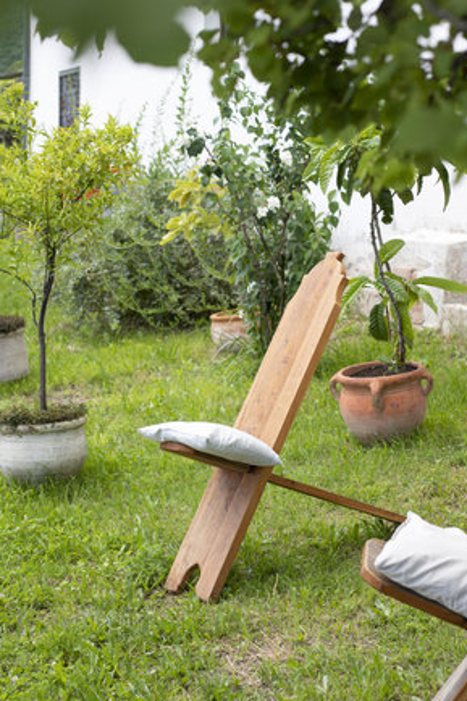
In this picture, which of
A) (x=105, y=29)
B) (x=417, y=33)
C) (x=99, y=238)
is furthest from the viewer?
(x=99, y=238)

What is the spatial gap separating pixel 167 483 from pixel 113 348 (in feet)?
9.37

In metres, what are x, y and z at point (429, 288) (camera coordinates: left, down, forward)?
(-1.32, -0.42, 6.52)

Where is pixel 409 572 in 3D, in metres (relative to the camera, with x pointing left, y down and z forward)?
(-0.42, 0.53, 2.35)

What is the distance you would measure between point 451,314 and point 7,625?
3.70 metres

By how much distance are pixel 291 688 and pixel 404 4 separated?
232 centimetres

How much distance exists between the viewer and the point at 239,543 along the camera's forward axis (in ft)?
11.5

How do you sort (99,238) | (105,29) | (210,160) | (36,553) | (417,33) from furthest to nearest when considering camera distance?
(99,238) > (210,160) > (36,553) > (417,33) > (105,29)

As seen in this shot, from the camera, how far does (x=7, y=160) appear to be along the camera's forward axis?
5405 millimetres

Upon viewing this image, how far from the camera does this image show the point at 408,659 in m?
2.99

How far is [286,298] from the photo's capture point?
6.28 m

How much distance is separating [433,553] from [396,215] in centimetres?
477

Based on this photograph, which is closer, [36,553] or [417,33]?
[417,33]

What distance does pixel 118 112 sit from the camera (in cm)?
1087

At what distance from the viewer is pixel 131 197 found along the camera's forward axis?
809 cm

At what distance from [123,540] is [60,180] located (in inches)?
70.2

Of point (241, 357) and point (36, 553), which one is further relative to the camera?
point (241, 357)

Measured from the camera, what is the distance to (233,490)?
3608mm

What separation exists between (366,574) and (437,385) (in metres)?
3.03

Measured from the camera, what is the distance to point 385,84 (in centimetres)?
115

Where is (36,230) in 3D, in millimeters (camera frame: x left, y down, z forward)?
(958, -585, 4693)

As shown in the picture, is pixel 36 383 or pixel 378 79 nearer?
pixel 378 79

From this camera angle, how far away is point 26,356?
6887 mm
